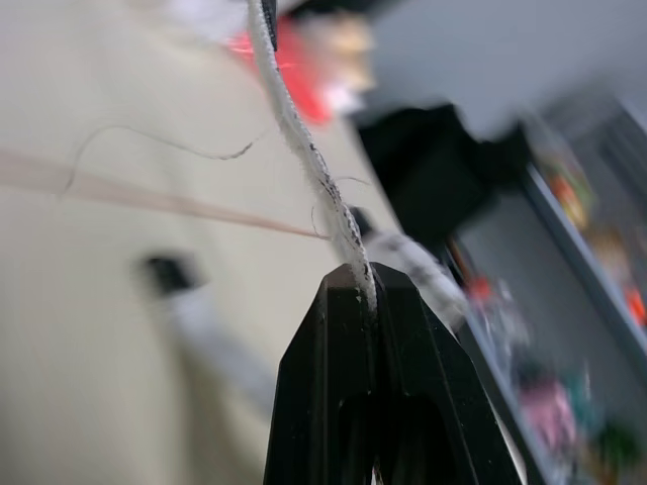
deeper of point (379,325) and point (168,364):
point (168,364)
deeper of point (192,304) and point (184,22):
point (184,22)
point (195,298) camera depth (mm):
145
viewer distance to point (96,131) (mm):
147
point (137,282) depth value (mm):
128
point (184,22) ↔ point (195,298) distance (mm):
187
